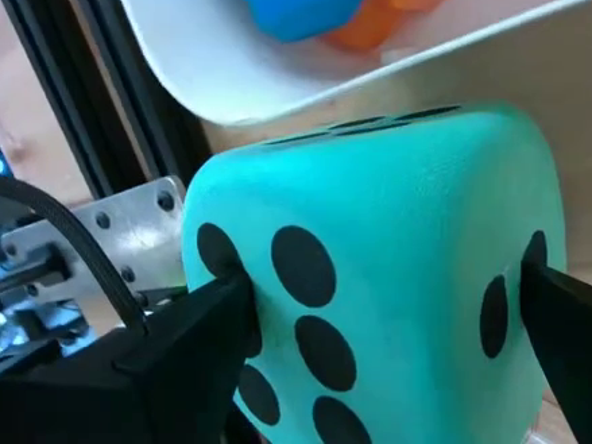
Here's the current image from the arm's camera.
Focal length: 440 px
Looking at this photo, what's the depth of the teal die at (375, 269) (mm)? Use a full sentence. In camera coordinates, the teal die at (375, 269) has a depth of 77 millimetres.
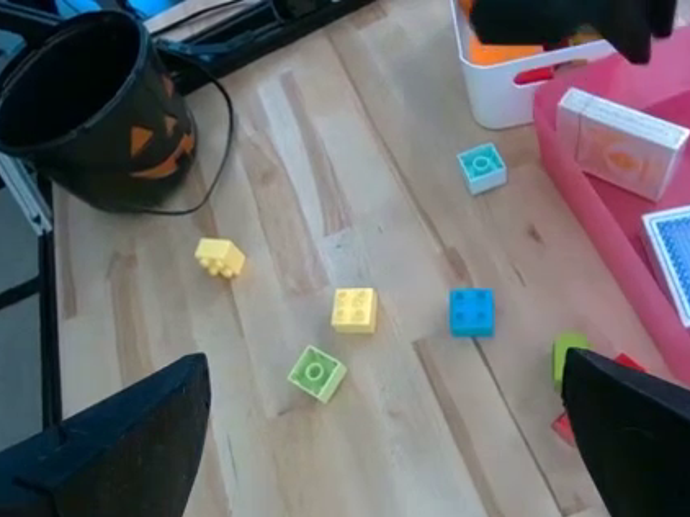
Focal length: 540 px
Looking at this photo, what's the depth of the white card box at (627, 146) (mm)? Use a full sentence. In camera coordinates, the white card box has a depth of 392 millimetres.
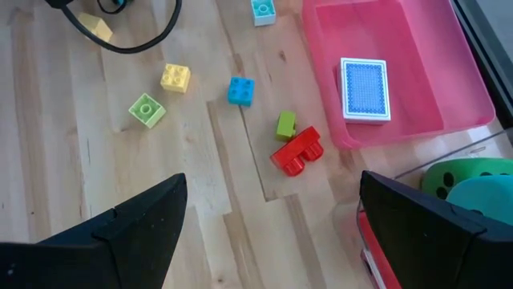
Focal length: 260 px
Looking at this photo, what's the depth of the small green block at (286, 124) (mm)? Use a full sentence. In camera coordinates, the small green block at (286, 124) has a depth of 330 millimetres.
